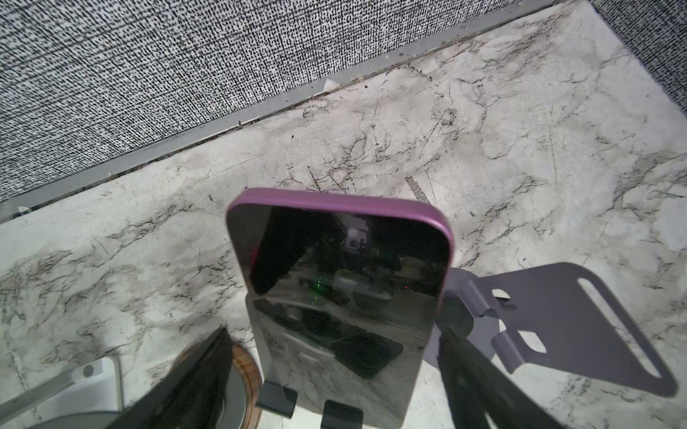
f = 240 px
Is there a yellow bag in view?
nope
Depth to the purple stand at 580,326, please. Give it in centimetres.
12.0 centimetres
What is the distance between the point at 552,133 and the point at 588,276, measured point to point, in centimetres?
21.7 centimetres
